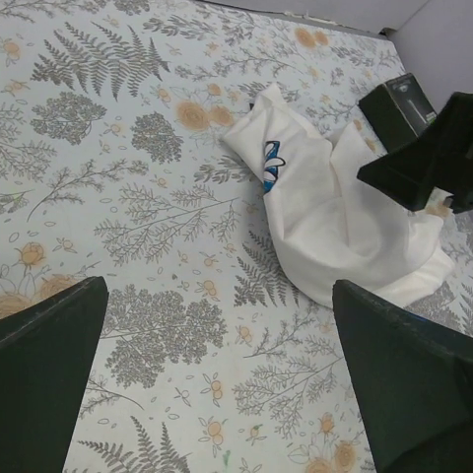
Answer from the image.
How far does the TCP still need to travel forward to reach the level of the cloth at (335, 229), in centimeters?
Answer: 18.6cm
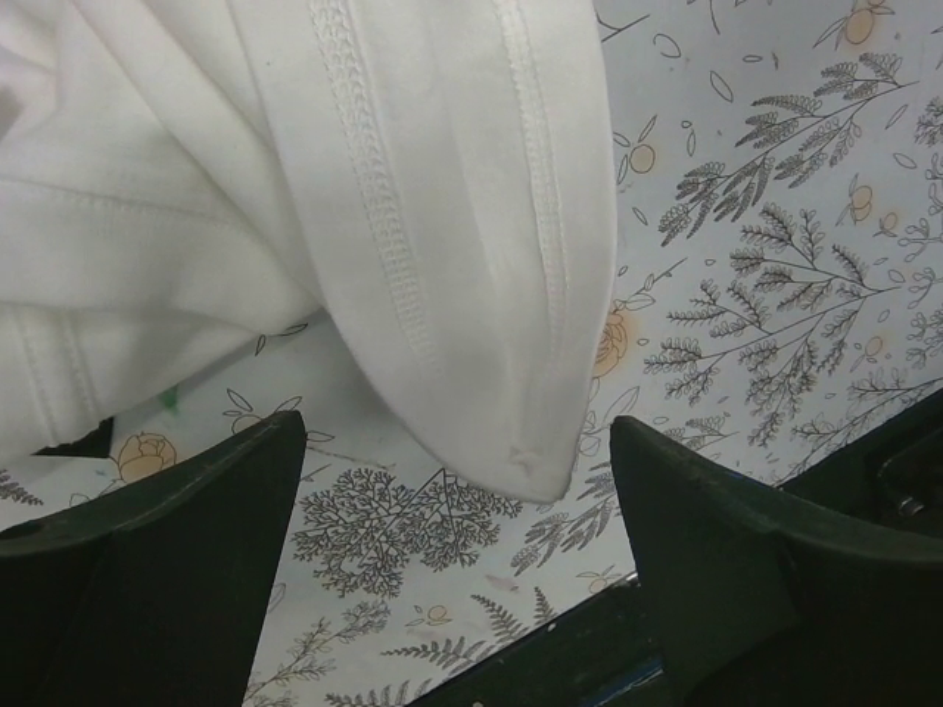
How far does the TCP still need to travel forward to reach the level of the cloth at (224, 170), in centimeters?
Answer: 2.8cm
